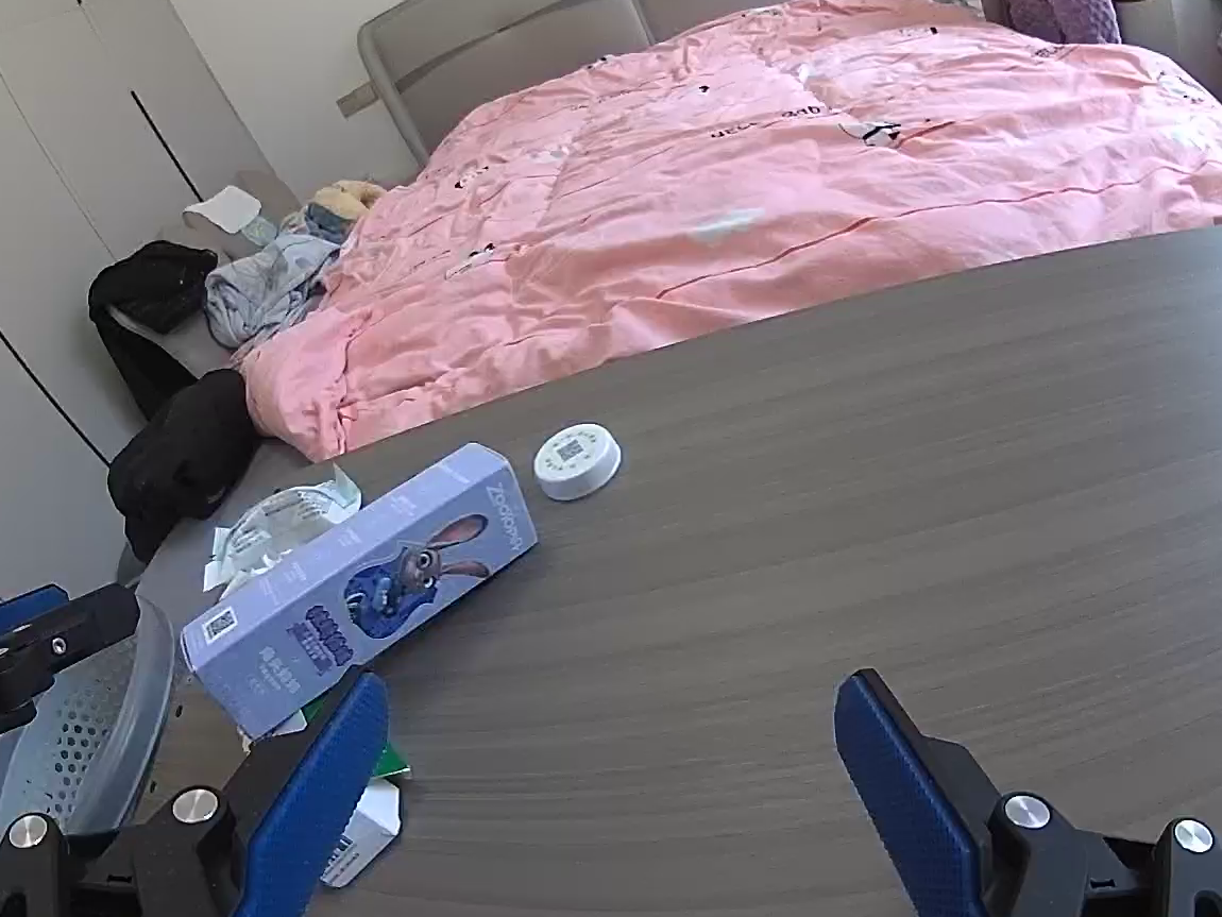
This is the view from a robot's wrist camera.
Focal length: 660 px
Q: Can you measure the white round cap near <577, 458> to the purple box near <367, 588>?
A: Somewhere around 11.0 centimetres.
Q: Do you think the purple box near <367, 588> or the white round cap near <577, 458> is closer to the camera?
A: The purple box, I think.
Q: Does the white round cap near <577, 458> fit in 9 centimetres of space side to side?
A: Yes
